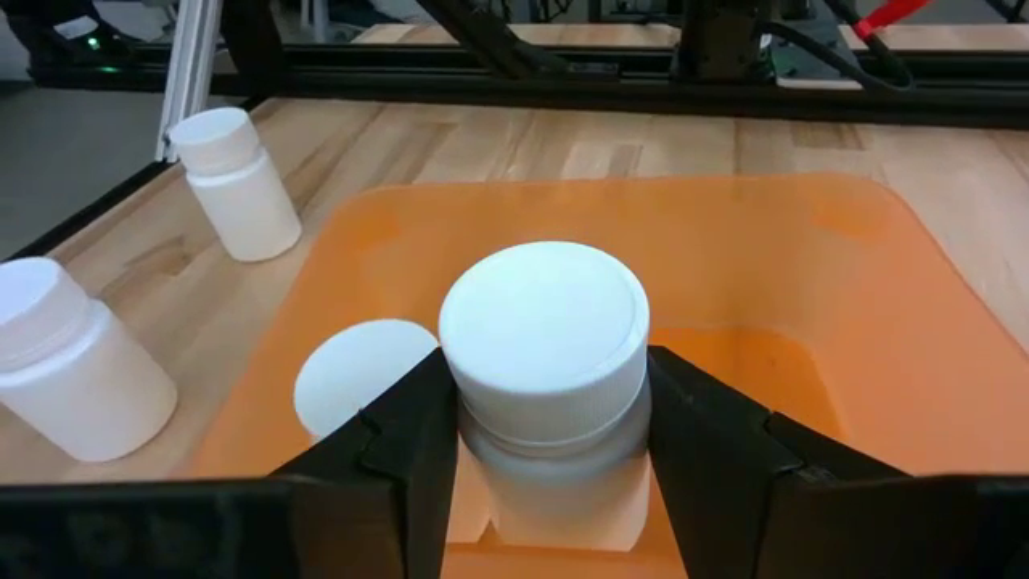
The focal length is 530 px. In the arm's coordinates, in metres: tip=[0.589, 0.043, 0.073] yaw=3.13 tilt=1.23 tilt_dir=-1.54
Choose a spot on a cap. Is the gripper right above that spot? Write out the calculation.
Cap: pixel (547, 443)
Going straight down, the gripper lands at: (560, 375)
Offset right in the image ≈ -0.004 m
Offset up in the image ≈ -0.014 m
Image right, in the arm's axes = (cos(yaw), sin(yaw)) = (cos(3.13), sin(3.13)) = (-1.000, 0.012)
Image up, in the arm's axes = (-sin(yaw), cos(yaw)) = (-0.012, -1.000)
Move = offset right × image right + offset up × image up = -0.004 × (-1.000, 0.012) + (-0.014) × (-0.012, -1.000) = (0.004, 0.014) m
Goal = tip + move = (0.589, 0.043) + (0.004, 0.014) = (0.593, 0.057) m
Length of the move = √(0.004² + 0.014²) = 0.015 m
Lined up (within 0.02 m)? 0.015 < 0.02, so yes
